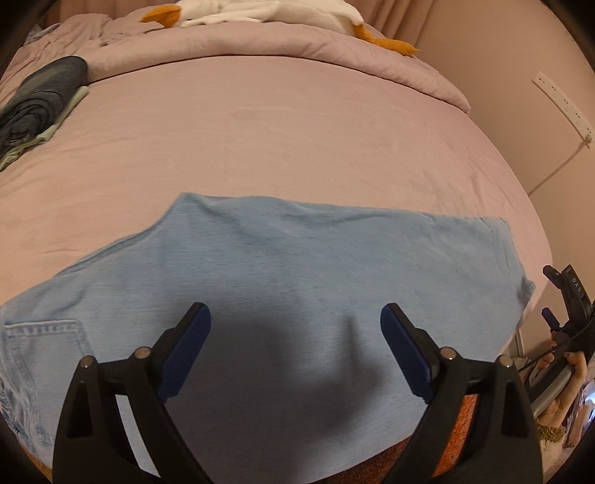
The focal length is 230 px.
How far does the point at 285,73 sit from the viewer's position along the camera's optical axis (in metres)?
0.35

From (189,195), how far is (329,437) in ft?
0.65

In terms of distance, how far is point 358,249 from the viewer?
182mm

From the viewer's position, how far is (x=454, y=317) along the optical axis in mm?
172

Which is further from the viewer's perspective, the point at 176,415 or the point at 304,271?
the point at 304,271

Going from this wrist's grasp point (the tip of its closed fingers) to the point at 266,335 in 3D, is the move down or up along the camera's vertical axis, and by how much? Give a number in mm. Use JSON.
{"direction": "down", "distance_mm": 22}

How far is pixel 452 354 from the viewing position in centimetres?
6.4

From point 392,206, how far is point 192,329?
0.708 feet

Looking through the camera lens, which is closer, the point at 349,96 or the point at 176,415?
the point at 176,415

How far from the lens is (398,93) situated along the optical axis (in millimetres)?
447

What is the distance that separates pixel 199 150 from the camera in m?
0.21

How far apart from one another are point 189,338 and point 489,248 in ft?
1.15

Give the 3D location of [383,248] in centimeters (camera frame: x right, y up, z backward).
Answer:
(7.4, -0.4, -18.9)

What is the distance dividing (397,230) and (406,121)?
292mm

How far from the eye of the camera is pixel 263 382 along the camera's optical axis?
0.12 m

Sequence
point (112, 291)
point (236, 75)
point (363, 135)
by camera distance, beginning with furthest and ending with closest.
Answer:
point (236, 75) > point (363, 135) > point (112, 291)

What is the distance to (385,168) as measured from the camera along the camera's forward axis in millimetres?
259

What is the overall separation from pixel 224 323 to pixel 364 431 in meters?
0.12

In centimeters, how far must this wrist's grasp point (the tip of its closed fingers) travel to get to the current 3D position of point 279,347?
3.2

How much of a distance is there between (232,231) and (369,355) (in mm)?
128

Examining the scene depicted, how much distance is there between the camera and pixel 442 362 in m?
0.06

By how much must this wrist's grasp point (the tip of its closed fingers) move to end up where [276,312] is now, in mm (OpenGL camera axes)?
(-14, -10, -13)

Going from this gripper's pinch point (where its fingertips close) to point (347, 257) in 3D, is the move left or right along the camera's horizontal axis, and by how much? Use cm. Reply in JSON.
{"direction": "right", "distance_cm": 3.8}

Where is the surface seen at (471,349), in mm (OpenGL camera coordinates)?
(170, -103, -158)

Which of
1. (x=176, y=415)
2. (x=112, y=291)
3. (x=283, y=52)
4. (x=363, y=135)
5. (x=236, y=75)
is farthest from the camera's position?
(x=283, y=52)

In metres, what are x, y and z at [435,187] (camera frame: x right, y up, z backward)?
(0.189, 0.078, -0.269)

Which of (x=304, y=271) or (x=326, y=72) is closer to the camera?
(x=304, y=271)
